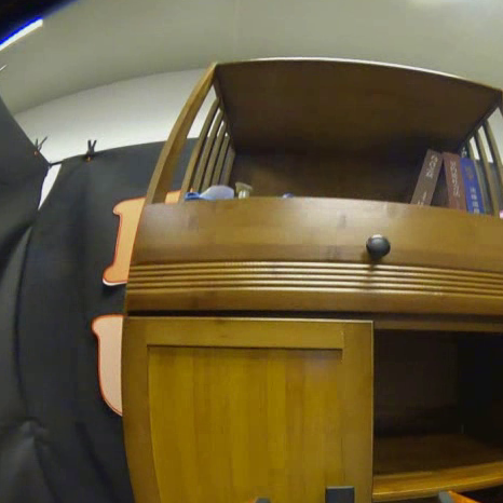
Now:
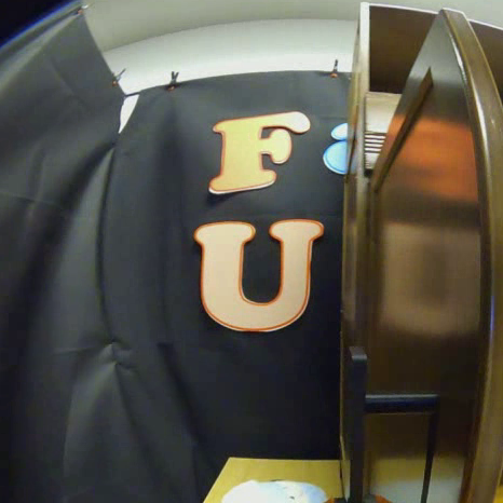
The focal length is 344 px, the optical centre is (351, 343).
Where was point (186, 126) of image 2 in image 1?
[94, 204]
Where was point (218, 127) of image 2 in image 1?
[117, 209]
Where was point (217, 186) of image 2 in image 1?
[109, 276]
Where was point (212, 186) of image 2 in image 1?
[105, 276]
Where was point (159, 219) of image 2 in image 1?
[68, 302]
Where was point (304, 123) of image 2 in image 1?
hidden
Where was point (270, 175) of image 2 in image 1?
hidden
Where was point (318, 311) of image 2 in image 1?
hidden
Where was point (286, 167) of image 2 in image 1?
hidden
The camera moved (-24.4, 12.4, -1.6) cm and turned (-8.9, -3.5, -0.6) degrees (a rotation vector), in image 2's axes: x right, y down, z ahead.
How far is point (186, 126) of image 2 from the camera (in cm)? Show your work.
Match in image 1: (94, 204)
Lens distortion: too large to triangulate
Estimated depth ≈ 74.0 cm
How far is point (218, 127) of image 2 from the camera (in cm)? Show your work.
Match in image 1: (117, 209)
Lens distortion: too large to triangulate
Estimated depth ≈ 74.9 cm
